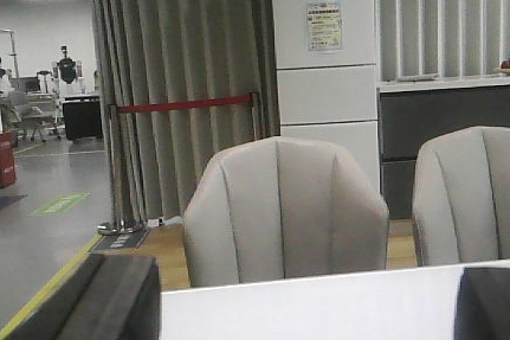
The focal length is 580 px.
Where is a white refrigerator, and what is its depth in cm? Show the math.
Position in the image: (324, 37)
Edges: (277, 61), (375, 58)
Apparent size = √((375 - 277)² + (61 - 58)²) = 98 px
Physical size ≈ 55.5 cm
Distance = focal length · physical size / apparent size = 580 · 55.5 / 98 = 328.5 cm
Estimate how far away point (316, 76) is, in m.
3.300
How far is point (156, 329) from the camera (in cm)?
13.1
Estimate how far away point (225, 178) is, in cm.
139.2
